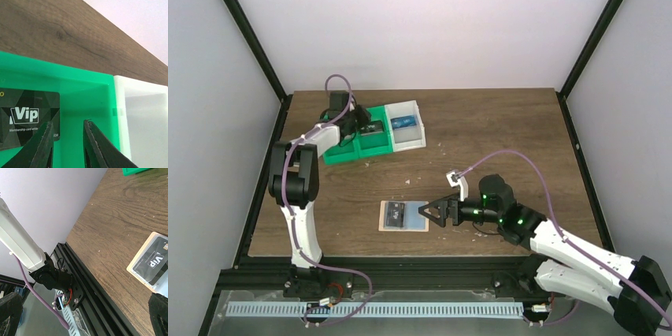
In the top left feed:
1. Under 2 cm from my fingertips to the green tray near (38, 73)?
No.
